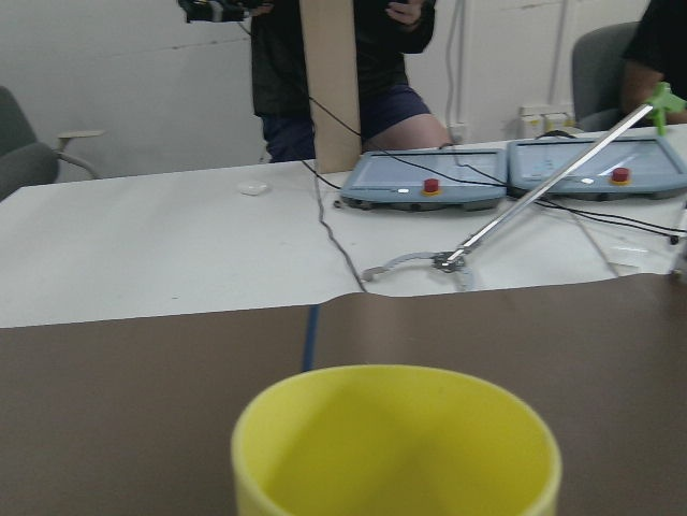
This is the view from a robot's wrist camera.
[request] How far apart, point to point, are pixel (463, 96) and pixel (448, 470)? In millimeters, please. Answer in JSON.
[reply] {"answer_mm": 2286}
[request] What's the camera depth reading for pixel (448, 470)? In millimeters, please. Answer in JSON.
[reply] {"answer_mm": 147}
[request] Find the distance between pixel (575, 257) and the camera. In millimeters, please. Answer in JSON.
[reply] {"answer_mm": 721}
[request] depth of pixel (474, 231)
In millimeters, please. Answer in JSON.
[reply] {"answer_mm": 809}
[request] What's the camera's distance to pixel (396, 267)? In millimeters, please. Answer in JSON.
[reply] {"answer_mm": 745}
